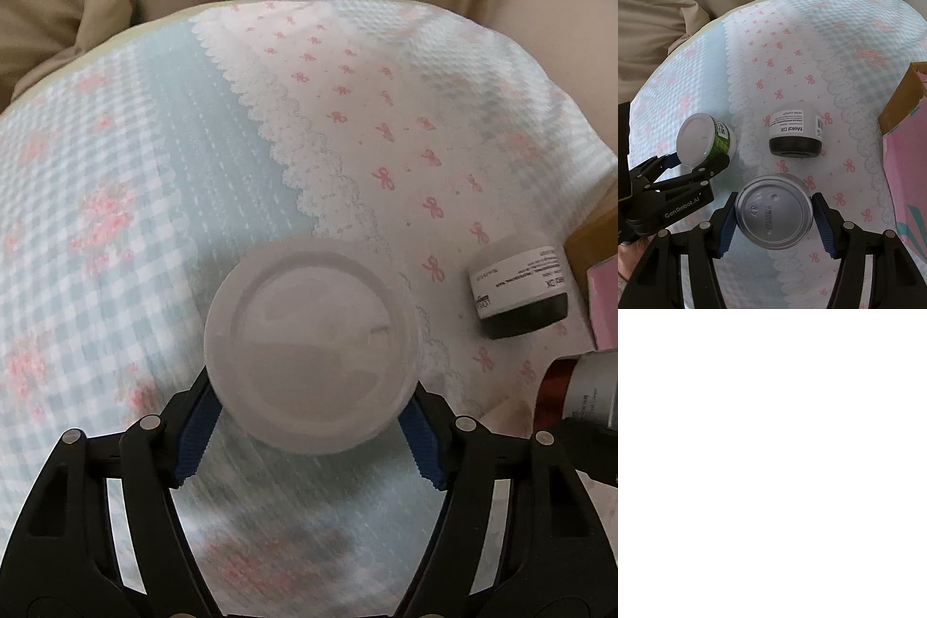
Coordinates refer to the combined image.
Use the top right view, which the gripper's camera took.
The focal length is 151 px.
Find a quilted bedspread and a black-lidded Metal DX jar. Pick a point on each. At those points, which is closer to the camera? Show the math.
Quilted bedspread: pixel (795, 52), depth ≈ 19.4 cm
Black-lidded Metal DX jar: pixel (796, 135), depth ≈ 13.1 cm
Comparison: 13.1 < 19.4
Answer: black-lidded Metal DX jar
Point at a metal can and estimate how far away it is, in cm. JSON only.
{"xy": [774, 211], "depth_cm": 9.6}
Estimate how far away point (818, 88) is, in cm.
17.6
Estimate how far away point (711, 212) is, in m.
0.20
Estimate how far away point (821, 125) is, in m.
0.14
